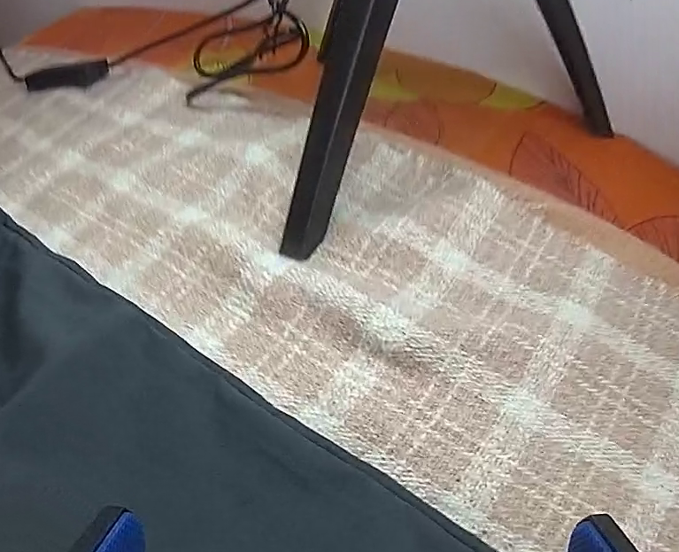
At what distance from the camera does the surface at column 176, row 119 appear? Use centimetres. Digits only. 26.3
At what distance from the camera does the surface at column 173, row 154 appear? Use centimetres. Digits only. 24.1
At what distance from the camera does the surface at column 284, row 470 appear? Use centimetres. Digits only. 13.5
